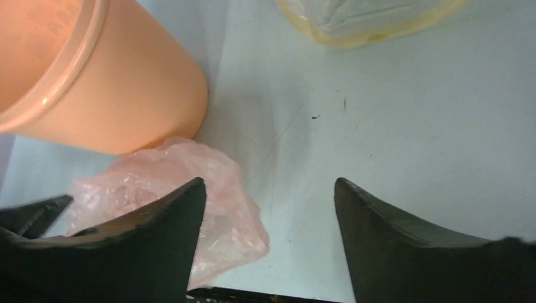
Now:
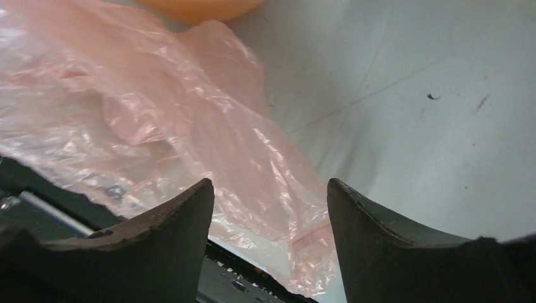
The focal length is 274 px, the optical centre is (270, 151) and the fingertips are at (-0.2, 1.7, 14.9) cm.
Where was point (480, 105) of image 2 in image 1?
[344, 105]
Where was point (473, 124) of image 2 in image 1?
[348, 117]
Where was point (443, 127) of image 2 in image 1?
[332, 128]
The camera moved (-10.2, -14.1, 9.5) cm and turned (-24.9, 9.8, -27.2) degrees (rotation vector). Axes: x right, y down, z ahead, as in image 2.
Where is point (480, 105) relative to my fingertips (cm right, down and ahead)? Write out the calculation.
In image 1: (344, 105)
Lens distortion: small
Without the rotation = (344, 105) rotated by (24.9, -9.8, 27.2) degrees = (348, 9)
Parallax in x = 348 - 480 = -132 px
Pixels from centre = 348 - 270 = 78 px
Depth = (focal length · move right - pixels from centre · move ahead) / parallax = (274 · (-10.2) - 78 · 9.5) / (-132) = (-2794.8 - 741) / (-132) = -3535.8 / (-132) = 26.8 cm
Right of the camera ≈ 20.9 cm
Down from the camera ≈ -4.6 cm
Offset = (right, down, depth) - fingertips = (20.9, -4.6, 26.8) - (-0.2, 1.7, 14.9) = (21.1, -6.3, 11.9) cm
Between the fingers? no
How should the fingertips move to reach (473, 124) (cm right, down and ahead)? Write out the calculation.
In image 1: (348, 117)
Lens distortion: small
Without the rotation = (348, 117) rotated by (24.9, -9.8, 27.2) degrees = (344, 24)
Parallax in x = 344 - 473 = -129 px
Pixels from centre = 344 - 270 = 74 px
Depth = (focal length · move right - pixels from centre · move ahead) / parallax = (274 · (-10.2) - 74 · 9.5) / (-129) = (-2794.8 - 703) / (-129) = -3497.8 / (-129) = 27.1 cm
Right of the camera ≈ 20.4 cm
Down from the camera ≈ -2.7 cm
Offset = (right, down, depth) - fingertips = (20.4, -2.7, 27.1) - (-0.2, 1.7, 14.9) = (20.6, -4.4, 12.2) cm
Between the fingers? no
